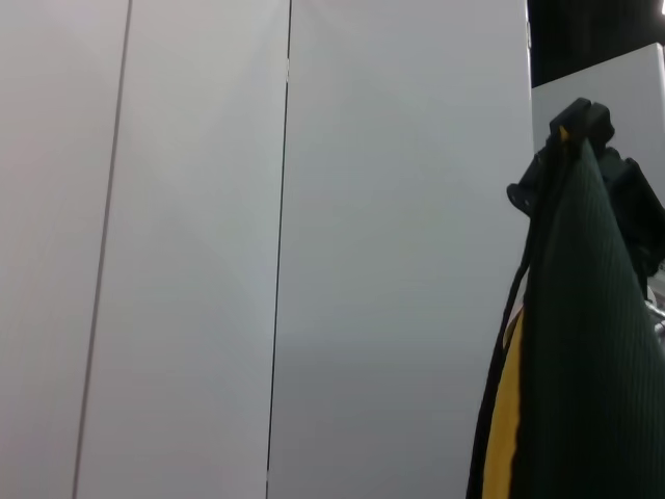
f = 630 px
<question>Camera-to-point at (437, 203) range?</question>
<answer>38.0 inches.</answer>
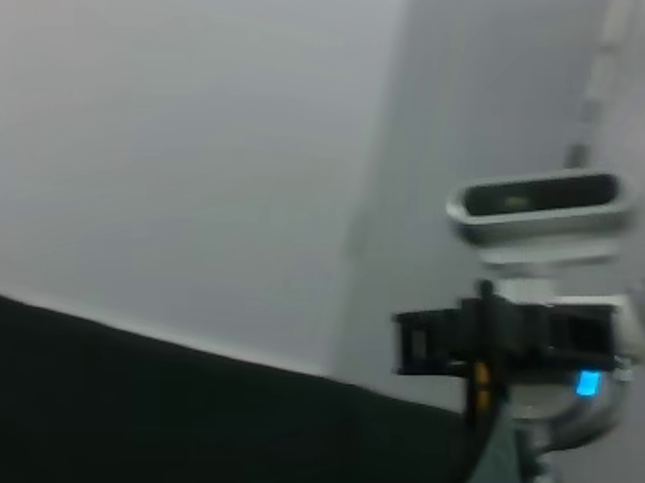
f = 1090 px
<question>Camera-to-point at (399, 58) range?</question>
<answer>37.6 inches.</answer>
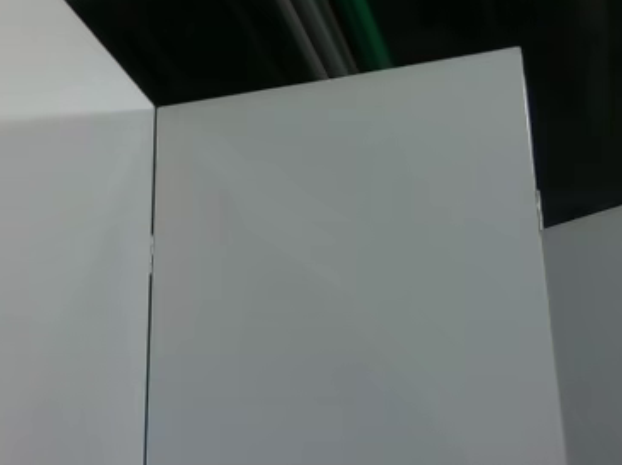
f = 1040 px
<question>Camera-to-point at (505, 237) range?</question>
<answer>40.2 inches.</answer>
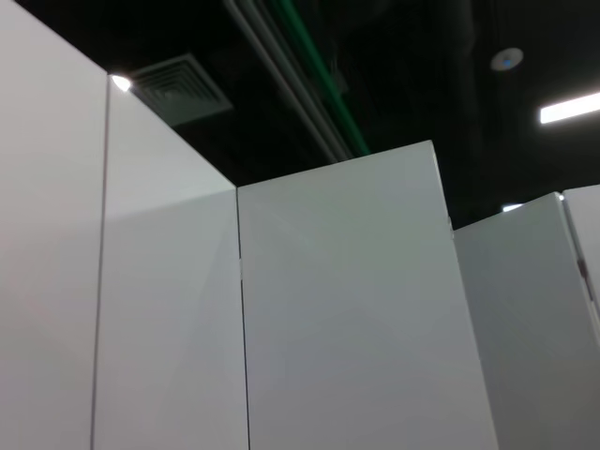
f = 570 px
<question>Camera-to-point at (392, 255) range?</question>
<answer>40.1 inches.</answer>
